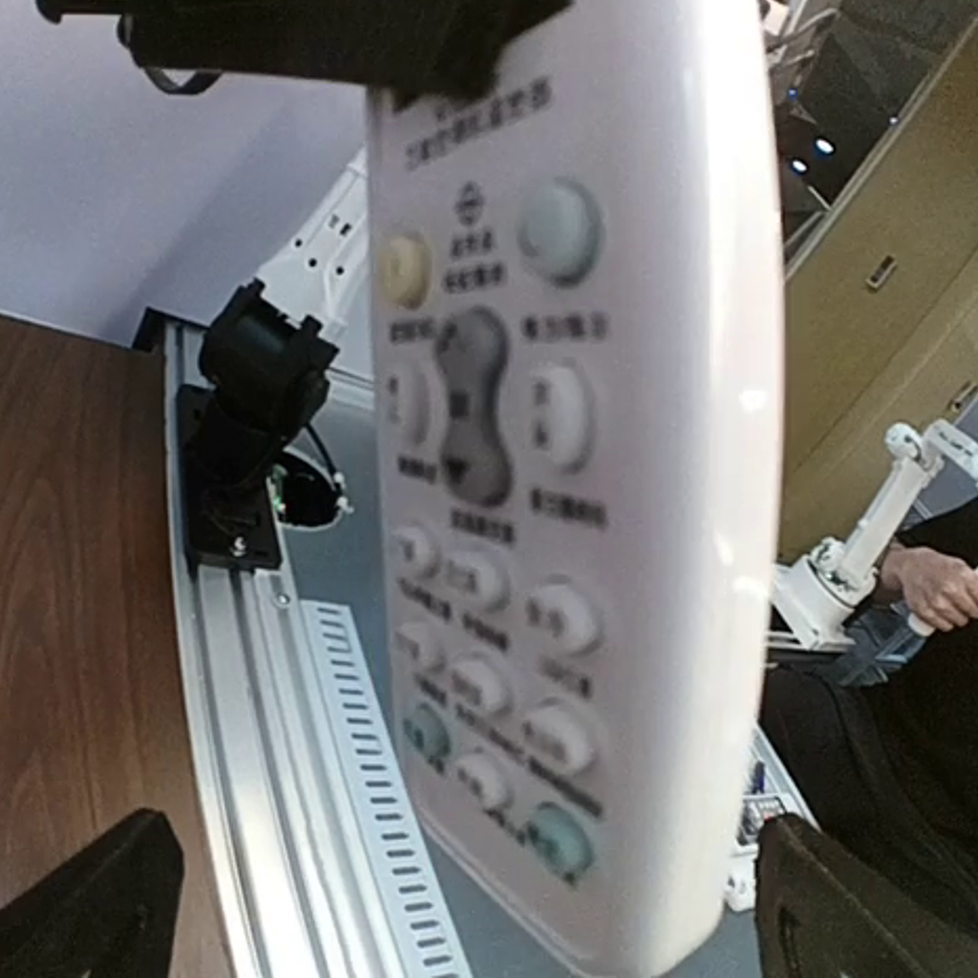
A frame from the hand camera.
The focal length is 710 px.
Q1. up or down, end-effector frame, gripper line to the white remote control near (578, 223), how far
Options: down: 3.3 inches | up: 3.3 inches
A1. up: 3.3 inches

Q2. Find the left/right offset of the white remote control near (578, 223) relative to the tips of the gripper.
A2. Right: 0.3 inches.

